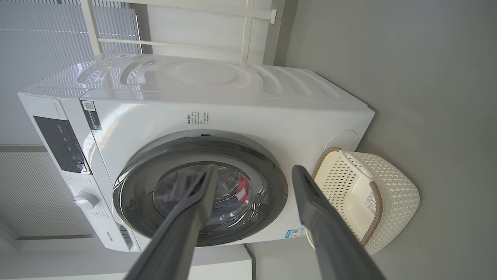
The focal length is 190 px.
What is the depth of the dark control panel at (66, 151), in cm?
45.9
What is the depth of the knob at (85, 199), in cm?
49.8
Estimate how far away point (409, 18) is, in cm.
43.9
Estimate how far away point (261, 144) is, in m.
0.51
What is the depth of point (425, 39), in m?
0.40
